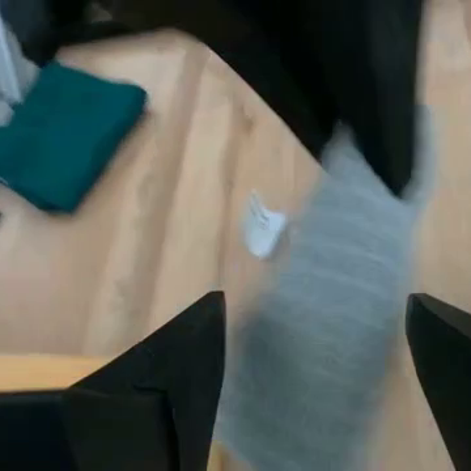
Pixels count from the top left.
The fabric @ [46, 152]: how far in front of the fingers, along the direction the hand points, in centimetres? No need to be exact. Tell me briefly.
Roughly 26 cm ahead of the tips.
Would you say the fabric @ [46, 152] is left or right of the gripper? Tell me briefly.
Left!
